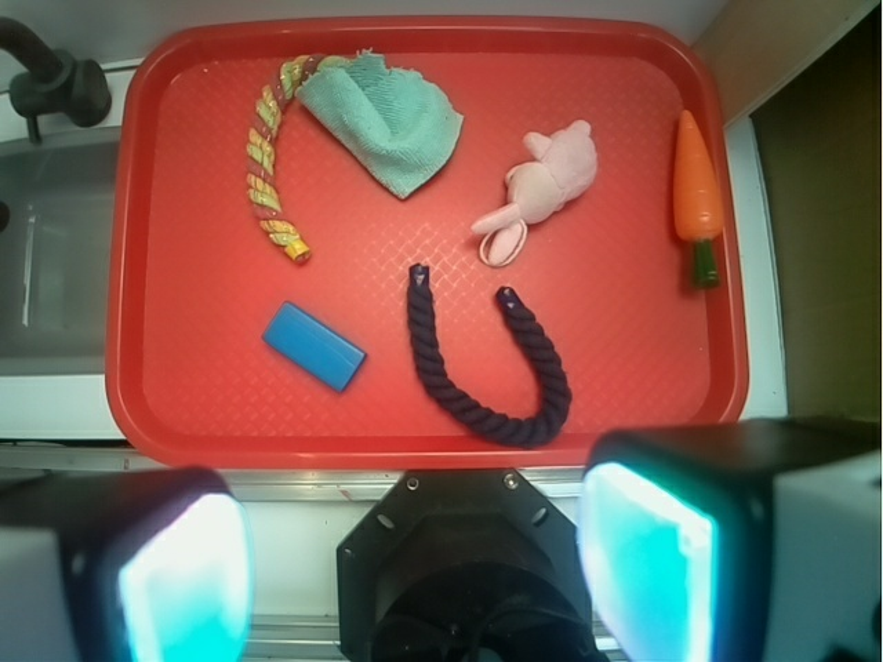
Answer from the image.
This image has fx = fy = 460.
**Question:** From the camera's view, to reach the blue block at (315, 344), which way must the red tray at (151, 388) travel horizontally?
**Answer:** right

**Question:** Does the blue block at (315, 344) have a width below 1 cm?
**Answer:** no

